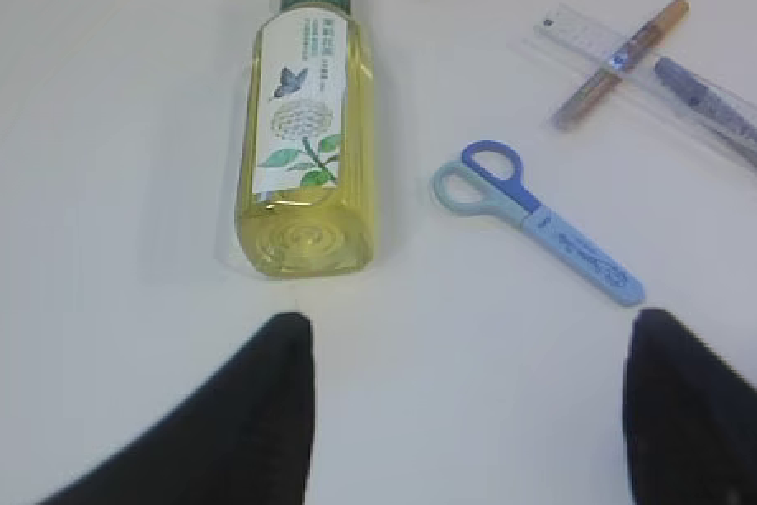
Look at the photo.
### Seen from the camera, in which direction would pushing the scissors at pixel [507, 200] sideways first bring it nearer to the bottle at pixel [305, 217]: left or right?
left

### To bring the scissors into the middle of the view after focusing on the bottle at pixel [305, 217], should I tell the operator to pan left or right?
right

